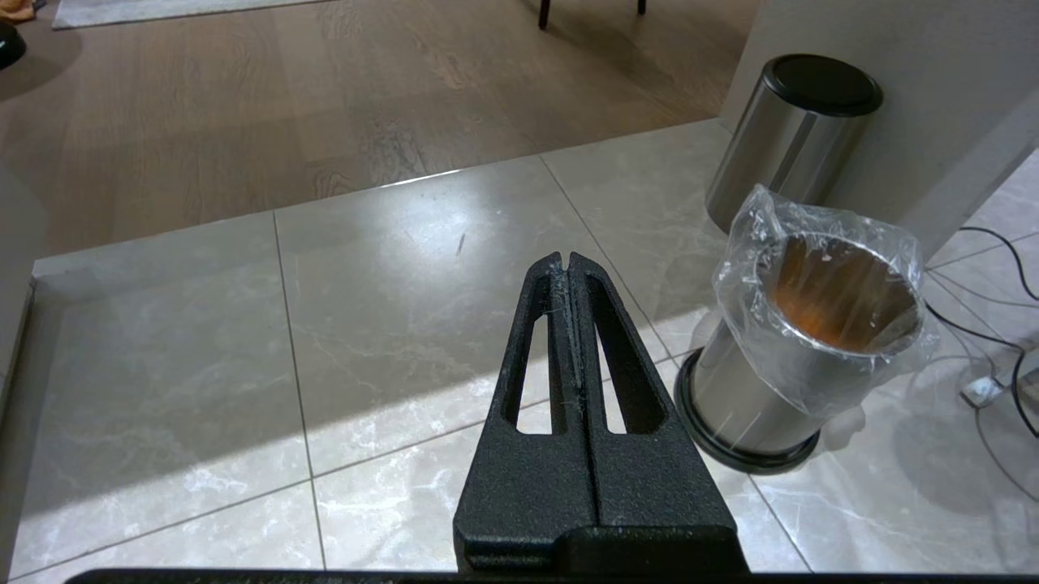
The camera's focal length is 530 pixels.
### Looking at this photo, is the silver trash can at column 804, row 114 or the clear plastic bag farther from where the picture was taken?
The silver trash can is further away.

